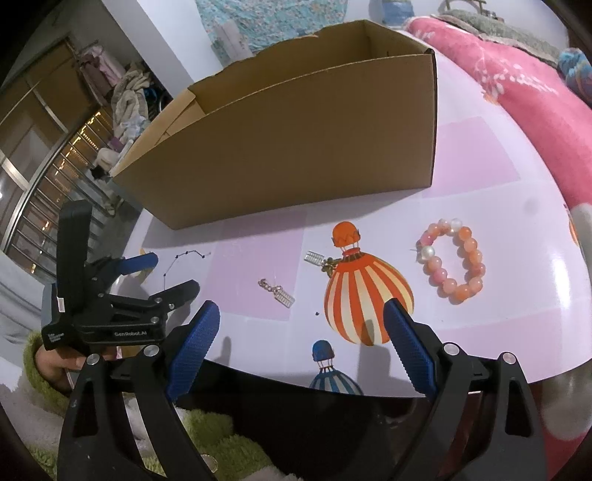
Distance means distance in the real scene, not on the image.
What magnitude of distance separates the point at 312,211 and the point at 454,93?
0.200m

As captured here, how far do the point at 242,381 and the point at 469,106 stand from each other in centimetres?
29.0

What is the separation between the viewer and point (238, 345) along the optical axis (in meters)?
0.135

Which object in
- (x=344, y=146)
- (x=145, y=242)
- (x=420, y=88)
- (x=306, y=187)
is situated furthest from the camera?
(x=145, y=242)

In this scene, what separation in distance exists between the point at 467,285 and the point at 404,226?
52mm

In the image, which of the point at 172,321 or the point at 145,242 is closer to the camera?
the point at 172,321

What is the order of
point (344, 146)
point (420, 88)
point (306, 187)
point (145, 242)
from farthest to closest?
point (145, 242) > point (306, 187) > point (344, 146) > point (420, 88)

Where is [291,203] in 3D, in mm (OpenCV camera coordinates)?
(-8, -28, 162)

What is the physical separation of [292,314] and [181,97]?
28.1 centimetres

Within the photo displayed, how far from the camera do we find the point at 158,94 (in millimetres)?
1107

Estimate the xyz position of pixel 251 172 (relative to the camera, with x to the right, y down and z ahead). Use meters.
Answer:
(-0.032, -0.043, 0.134)

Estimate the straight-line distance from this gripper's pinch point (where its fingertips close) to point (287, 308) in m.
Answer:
0.011

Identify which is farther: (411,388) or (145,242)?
(145,242)

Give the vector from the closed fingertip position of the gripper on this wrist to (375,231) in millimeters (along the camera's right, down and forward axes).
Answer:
(43, -43, 4)

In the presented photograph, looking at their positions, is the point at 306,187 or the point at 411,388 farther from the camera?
the point at 306,187

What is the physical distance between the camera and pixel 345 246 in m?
0.136

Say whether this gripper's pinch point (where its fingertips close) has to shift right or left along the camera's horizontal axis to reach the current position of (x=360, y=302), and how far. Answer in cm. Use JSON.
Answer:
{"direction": "right", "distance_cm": 3.0}

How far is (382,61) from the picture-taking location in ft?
0.216

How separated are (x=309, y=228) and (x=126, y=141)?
1387 mm

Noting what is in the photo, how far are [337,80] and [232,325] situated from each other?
0.156 meters

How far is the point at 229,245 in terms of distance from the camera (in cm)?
17.5

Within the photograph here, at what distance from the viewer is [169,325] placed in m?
0.164

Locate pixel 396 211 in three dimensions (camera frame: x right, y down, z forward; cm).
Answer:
(5.9, -2.0, 13.4)

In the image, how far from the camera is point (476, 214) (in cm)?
10.7

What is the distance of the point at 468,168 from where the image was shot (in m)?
0.121

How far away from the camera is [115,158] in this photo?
2.982 ft

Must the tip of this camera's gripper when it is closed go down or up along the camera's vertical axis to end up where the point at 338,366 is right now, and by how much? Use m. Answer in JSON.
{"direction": "down", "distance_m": 0.029}
